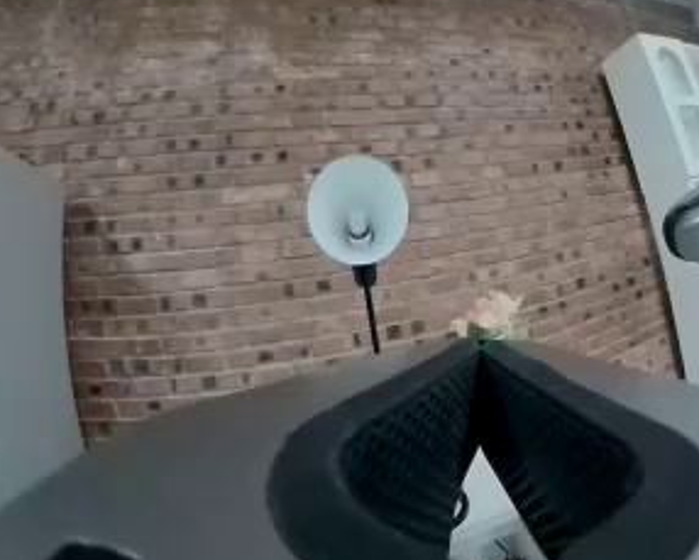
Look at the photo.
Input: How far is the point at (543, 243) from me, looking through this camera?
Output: It's about 1.22m away.
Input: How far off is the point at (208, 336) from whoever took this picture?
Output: Depth: 1.16m.
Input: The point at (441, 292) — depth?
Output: It's about 1.19m away.
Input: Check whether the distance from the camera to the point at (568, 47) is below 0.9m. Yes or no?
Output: no
